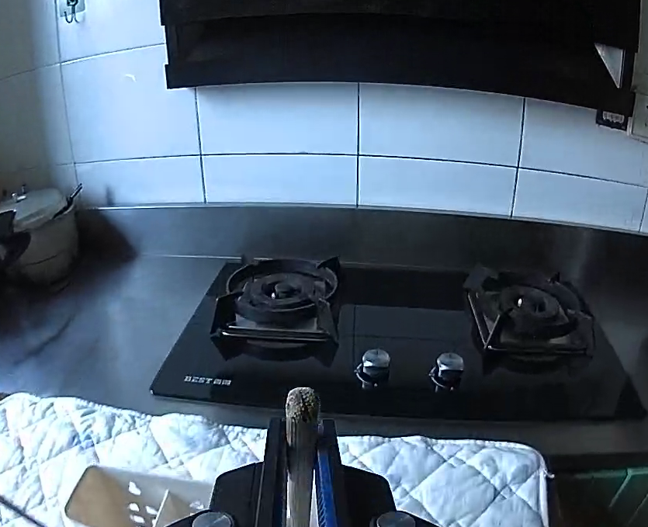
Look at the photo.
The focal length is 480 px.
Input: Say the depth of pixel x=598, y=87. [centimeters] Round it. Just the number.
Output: 75
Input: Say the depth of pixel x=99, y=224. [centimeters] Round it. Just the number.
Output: 104
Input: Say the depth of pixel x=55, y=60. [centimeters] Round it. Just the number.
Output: 90
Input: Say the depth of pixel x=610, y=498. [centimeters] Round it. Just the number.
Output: 56
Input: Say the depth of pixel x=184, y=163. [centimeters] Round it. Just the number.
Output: 99
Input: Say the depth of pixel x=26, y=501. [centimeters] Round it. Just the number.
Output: 42
